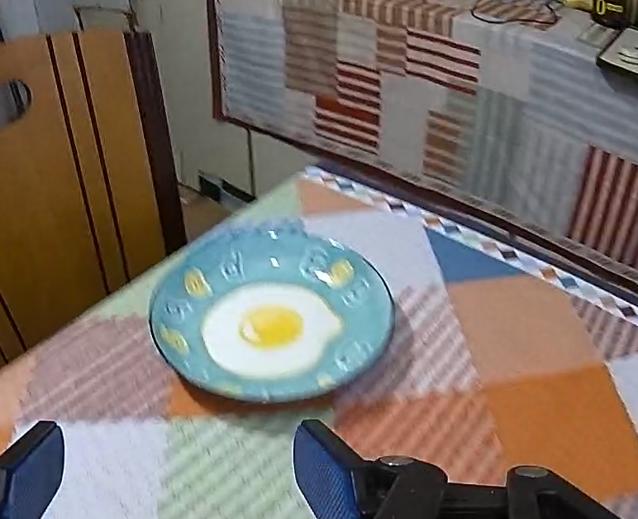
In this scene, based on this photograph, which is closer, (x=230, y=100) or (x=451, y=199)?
(x=451, y=199)

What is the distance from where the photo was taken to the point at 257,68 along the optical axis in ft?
5.391

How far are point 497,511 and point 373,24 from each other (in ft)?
4.603

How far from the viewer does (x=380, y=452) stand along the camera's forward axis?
42.5 cm

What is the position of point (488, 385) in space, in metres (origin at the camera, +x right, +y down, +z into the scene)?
(0.137, 0.096, 0.474)

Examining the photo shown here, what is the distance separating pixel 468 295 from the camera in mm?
559

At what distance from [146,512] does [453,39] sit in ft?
3.839

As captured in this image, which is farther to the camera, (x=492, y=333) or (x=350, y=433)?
(x=492, y=333)

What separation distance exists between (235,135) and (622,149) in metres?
1.126

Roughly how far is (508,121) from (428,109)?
20.0 centimetres

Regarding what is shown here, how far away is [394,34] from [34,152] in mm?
954

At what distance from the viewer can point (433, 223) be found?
647 mm

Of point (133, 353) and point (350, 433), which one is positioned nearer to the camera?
point (350, 433)

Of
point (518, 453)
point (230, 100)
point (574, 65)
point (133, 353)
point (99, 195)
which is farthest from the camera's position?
point (230, 100)

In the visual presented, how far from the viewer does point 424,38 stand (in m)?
1.307

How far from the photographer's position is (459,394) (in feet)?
1.533

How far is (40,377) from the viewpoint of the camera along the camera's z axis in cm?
46.7

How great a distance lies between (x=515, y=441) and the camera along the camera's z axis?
432 mm

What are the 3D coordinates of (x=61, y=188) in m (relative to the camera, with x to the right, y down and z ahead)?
(-0.295, -0.086, 0.670)

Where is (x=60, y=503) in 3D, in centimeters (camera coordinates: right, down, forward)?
(-17.3, 16.9, 37.6)

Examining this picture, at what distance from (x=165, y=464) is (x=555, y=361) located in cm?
32.7

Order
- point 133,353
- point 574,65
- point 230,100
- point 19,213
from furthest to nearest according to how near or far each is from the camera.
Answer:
point 230,100, point 574,65, point 19,213, point 133,353

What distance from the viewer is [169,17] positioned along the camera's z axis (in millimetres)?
1743
